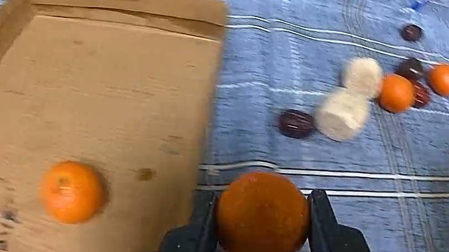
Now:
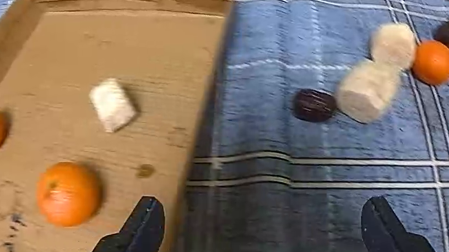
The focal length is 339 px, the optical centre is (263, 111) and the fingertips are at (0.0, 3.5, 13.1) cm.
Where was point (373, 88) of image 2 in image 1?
[349, 112]
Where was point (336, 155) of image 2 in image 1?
[315, 167]
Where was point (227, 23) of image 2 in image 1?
[219, 47]
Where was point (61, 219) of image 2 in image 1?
[70, 216]
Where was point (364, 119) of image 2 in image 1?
[339, 138]
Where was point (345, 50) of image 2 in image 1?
[319, 78]
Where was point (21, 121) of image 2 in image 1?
[11, 119]
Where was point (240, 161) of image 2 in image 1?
[233, 169]
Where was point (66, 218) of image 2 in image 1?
[74, 215]
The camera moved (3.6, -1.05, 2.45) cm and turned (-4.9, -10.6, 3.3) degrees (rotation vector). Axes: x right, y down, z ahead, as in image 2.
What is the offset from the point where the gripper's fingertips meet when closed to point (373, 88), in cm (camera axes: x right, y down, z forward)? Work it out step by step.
In image 1: (349, 112)
Lens distortion: small
Without the rotation = (349, 112) rotated by (4.9, 10.6, -3.3) degrees = (419, 75)
Shift in x = 419 - 373 = 46 px
Pixels from centre = 419 - 263 = 156 px
Depth = (focal length × move right - pixels from centre × move ahead) / shift = (339 × 3.6 - 156 × 2.45) / 46 = (1220.4 - 382.2) / 46 = 838.2 / 46 = 18.2 cm
Right of the camera ≈ 6.1 cm
Down from the camera ≈ -1.2 cm
Offset = (right, down, depth) - fingertips = (6.1, -1.2, 18.2) - (0.0, 3.5, 13.1) = (6.1, -4.7, 5.1) cm
Between the fingers? no
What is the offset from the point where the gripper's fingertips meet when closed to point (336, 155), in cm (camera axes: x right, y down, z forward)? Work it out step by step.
In image 1: (315, 167)
Lens distortion: small
Without the rotation = (315, 167) rotated by (4.9, 10.6, -3.3) degrees = (383, 134)
Shift in x = 383 - 336 = 47 px
Pixels from centre = 383 - 263 = 120 px
Depth = (focal length × move right - pixels from centre × move ahead) / shift = (339 × 3.6 - 120 × 2.45) / 47 = (1220.4 - 294) / 47 = 926.4 / 47 = 19.7 cm
Right of the camera = (x - centre x) × depth / focal length = (336 - 263) × 19.7 / 339 = 4.2 cm
Down from the camera = (y - centre y) × depth / focal length = (155 - 111) × 19.7 / 339 = 2.6 cm
Offset = (right, down, depth) - fingertips = (4.2, 2.6, 19.7) - (0.0, 3.5, 13.1) = (4.2, -0.9, 6.6) cm
Between the fingers? no
